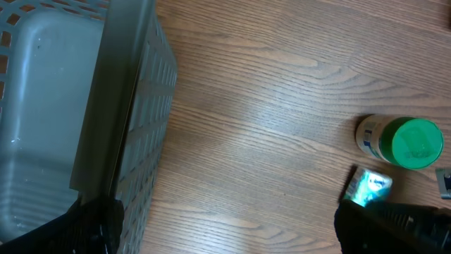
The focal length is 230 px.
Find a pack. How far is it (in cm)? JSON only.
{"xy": [367, 187], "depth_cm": 36.5}
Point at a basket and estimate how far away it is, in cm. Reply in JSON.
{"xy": [42, 106], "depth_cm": 35.6}
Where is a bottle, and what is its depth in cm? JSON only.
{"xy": [407, 141], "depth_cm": 28.6}
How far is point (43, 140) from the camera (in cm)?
36.1
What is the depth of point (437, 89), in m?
0.363
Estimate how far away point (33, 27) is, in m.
0.342
